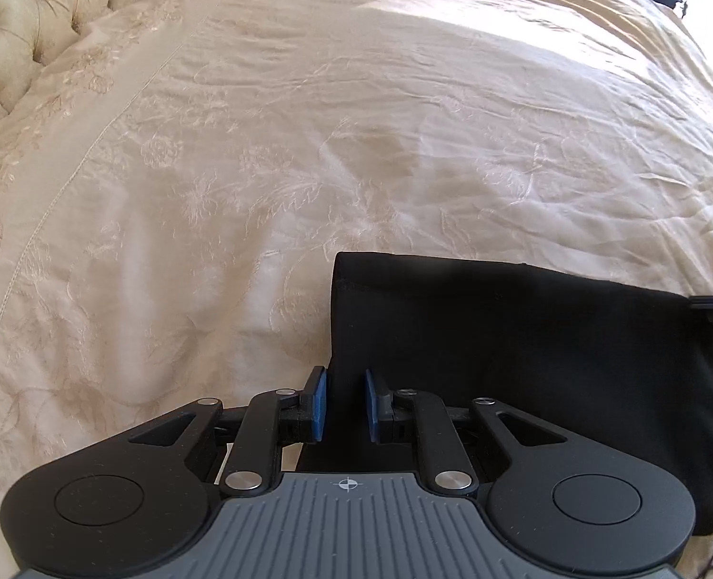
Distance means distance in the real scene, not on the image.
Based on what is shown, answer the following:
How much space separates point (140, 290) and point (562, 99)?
547 mm

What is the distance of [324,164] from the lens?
31.4 cm

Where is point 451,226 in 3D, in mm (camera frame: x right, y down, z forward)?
(76, -51, 273)

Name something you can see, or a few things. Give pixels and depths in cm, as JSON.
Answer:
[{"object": "cream bedspread", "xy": [302, 143], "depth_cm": 33.2}]

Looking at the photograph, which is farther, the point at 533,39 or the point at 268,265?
the point at 533,39

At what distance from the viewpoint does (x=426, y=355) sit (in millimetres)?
169

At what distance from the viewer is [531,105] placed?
0.365 metres

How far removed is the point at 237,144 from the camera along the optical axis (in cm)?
33.9

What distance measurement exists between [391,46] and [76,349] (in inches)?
21.71

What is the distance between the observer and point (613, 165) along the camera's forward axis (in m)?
0.310

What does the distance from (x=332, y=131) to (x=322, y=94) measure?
82 mm

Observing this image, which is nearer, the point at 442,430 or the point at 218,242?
the point at 442,430

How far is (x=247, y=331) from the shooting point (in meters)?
0.239

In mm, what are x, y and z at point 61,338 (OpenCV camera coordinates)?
(-253, 42, 223)

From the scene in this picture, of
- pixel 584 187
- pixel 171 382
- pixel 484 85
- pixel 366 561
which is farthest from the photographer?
pixel 484 85

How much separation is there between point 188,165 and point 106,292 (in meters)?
0.157

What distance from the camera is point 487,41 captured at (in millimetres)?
466

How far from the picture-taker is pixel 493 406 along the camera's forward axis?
92mm
